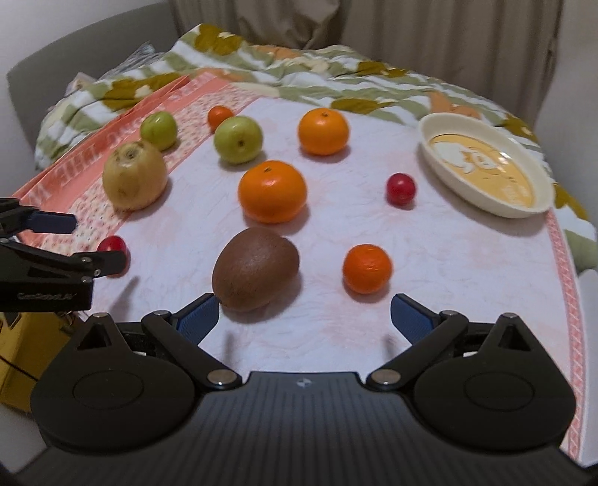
### If each object's y is its pixel distance from the top edge of the image, which is farther from zero, the kiwi or the yellow pear-like fruit at pixel (x=135, y=175)?
the kiwi

### To help someone find the yellow pear-like fruit at pixel (x=135, y=175), should I tell them to look left of the kiwi in the image?
yes

### Moving rightward in the image from the kiwi, is the gripper heading toward or away from the yellow pear-like fruit at pixel (x=135, y=175)?
away from

